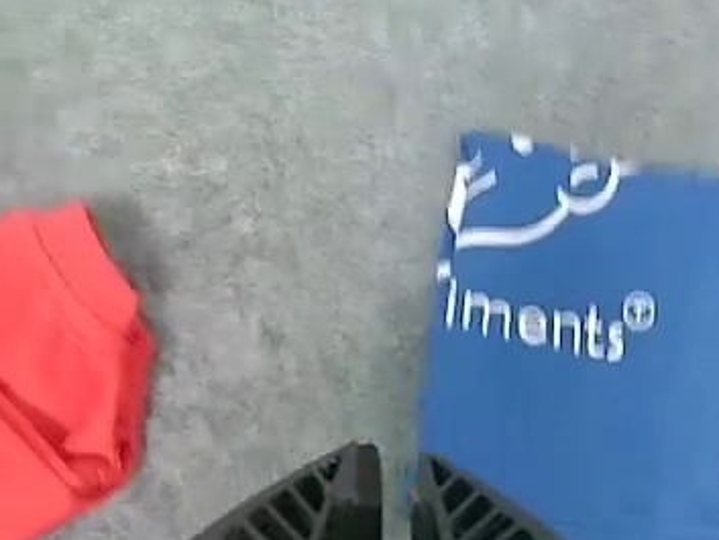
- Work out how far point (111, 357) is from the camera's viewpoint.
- 32.1 cm
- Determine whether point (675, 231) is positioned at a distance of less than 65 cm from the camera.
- Yes
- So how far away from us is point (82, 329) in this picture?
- 32.5 cm
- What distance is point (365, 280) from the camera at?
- 36.5 cm
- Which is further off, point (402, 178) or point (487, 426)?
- Point (402, 178)
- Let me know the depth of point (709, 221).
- 36.2 cm
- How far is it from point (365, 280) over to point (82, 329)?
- 10.6 cm
